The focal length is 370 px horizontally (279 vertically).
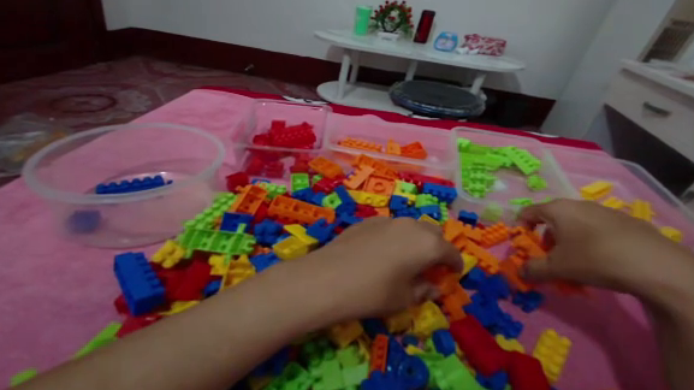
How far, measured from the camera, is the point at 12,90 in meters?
1.919

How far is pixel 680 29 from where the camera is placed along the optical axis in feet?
3.369

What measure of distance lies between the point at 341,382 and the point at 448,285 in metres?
0.108

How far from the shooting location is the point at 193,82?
2.121 meters

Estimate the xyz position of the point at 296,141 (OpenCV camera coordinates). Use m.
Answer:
(-0.070, -0.101, 0.520)

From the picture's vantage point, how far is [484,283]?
366 mm

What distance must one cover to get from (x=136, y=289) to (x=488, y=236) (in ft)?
1.047

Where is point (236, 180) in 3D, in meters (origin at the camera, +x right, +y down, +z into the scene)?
(-0.122, -0.024, 0.430)

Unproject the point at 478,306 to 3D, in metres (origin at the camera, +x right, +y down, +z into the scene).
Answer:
(0.106, 0.112, 0.330)

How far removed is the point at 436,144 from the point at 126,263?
448 mm

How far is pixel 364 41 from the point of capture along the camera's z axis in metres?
1.664

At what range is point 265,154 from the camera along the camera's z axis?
486 millimetres

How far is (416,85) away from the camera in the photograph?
1200 millimetres

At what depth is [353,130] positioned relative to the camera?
62.0cm

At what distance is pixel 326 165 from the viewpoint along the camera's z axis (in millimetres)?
442
